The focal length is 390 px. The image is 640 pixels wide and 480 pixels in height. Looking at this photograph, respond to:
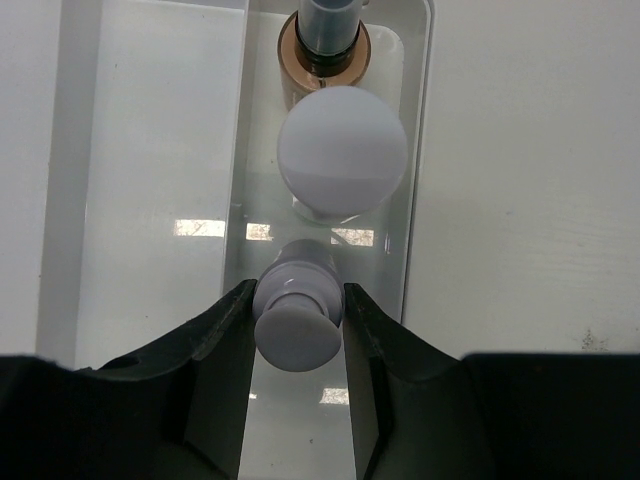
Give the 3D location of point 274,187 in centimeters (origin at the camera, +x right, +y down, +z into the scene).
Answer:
(-2.2, -3.1, 20.3)

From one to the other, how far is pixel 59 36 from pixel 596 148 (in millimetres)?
289

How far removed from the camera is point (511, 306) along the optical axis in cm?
21.2

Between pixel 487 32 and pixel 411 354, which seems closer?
pixel 411 354

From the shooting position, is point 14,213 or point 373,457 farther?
point 14,213

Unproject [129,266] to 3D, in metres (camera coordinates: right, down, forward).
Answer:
(-0.096, 0.010, 0.200)

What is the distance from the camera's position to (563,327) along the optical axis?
0.213 meters

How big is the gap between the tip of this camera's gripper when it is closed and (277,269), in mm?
30

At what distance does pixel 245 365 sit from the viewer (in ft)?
0.393

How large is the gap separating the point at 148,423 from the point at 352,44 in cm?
13.2

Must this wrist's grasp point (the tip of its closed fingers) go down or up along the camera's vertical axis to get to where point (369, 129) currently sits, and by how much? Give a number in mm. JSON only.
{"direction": "up", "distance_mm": 43}

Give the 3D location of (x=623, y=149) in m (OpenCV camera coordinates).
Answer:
(0.169, -0.053, 0.212)

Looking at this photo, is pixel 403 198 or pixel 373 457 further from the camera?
pixel 403 198

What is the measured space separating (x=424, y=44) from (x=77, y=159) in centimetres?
19.0

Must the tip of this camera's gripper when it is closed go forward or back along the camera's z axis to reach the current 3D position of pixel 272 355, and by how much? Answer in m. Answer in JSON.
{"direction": "back", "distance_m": 0.045}

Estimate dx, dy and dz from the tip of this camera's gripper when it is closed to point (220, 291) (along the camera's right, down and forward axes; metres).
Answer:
(-0.044, 0.006, 0.053)

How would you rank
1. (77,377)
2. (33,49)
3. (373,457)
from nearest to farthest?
1. (77,377)
2. (373,457)
3. (33,49)

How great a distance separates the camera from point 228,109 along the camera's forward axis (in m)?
0.201

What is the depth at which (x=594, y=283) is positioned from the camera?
0.213 metres

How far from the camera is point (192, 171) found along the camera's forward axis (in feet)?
0.657

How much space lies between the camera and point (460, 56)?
0.207m

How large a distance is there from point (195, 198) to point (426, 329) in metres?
0.140

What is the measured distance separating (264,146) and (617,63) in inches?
7.75

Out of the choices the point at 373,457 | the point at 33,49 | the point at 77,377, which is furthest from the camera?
the point at 33,49

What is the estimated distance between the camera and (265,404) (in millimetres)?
205

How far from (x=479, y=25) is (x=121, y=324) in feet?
0.808

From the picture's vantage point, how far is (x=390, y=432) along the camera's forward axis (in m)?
0.060
